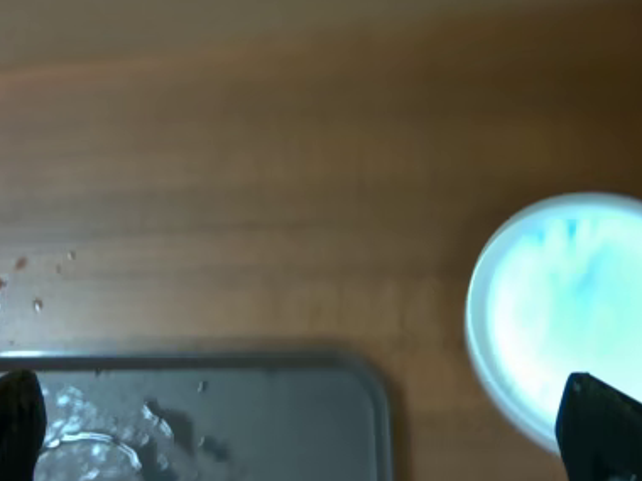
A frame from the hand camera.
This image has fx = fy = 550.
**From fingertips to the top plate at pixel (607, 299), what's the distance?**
0.395 meters

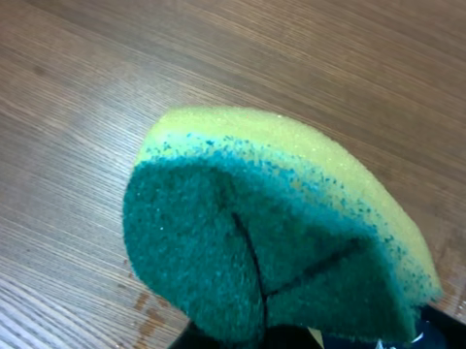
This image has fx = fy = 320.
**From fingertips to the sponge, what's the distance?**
0.043 meters

